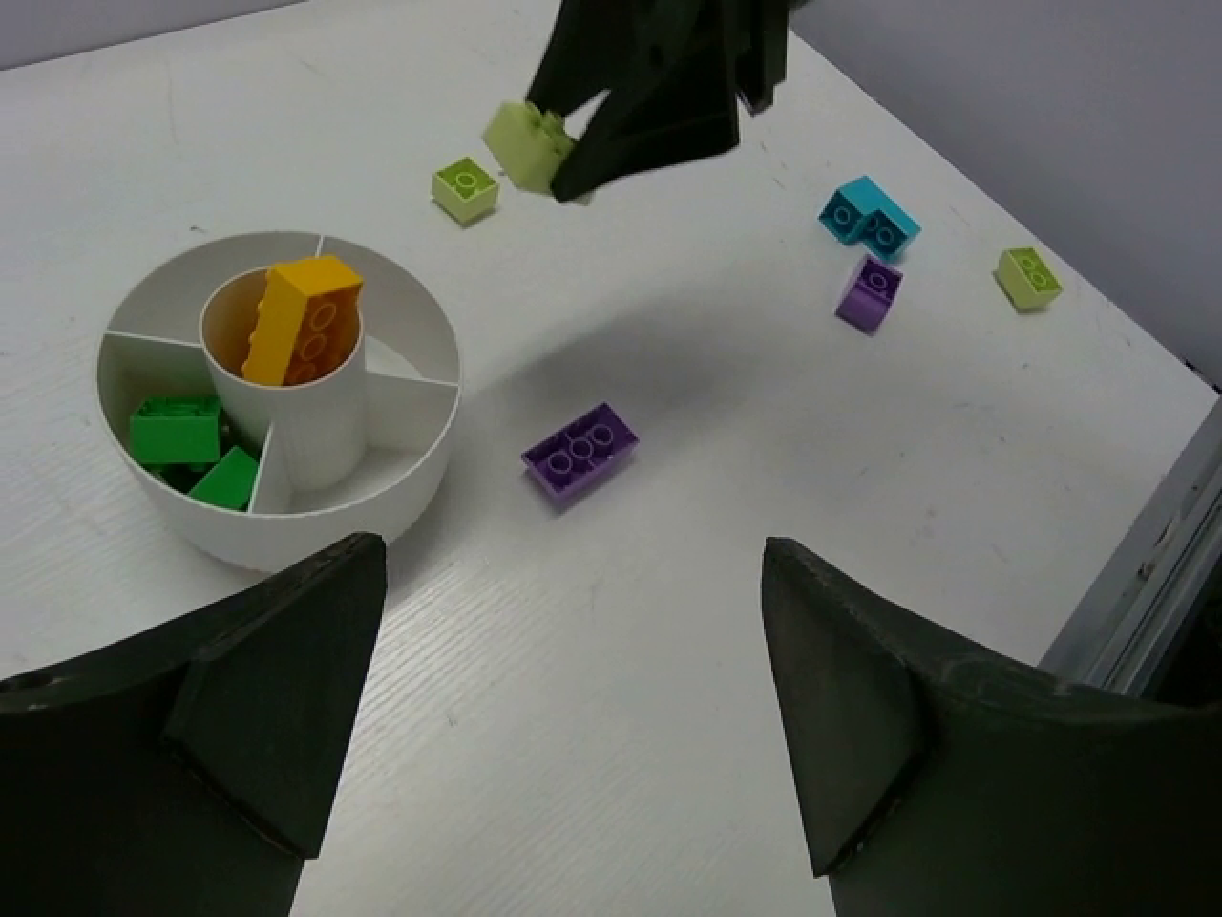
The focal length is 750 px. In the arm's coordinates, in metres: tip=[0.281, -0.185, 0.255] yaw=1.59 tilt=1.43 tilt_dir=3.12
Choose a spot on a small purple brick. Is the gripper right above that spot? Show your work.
Small purple brick: at (575, 457)
Spot straight below the gripper: (459, 759)
Error right in the image ≈ 0.046 m
Error up in the image ≈ 0.157 m
Image right, in the arm's axes = (cos(yaw), sin(yaw)) = (cos(1.59), sin(1.59)) = (-0.019, 1.000)
Image up, in the arm's axes = (-sin(yaw), cos(yaw)) = (-1.000, -0.019)
Move = error right × image right + error up × image up = 0.046 × (-0.019, 1.000) + 0.157 × (-1.000, -0.019) = (-0.158, 0.043) m
New position = tip + move = (0.281, -0.185) + (-0.158, 0.043) = (0.123, -0.142) m
Distance to move = √((-0.158)² + 0.043²) = 0.164 m
Lined up (within 0.02 m)? 0.164 ≥ 0.02, so no
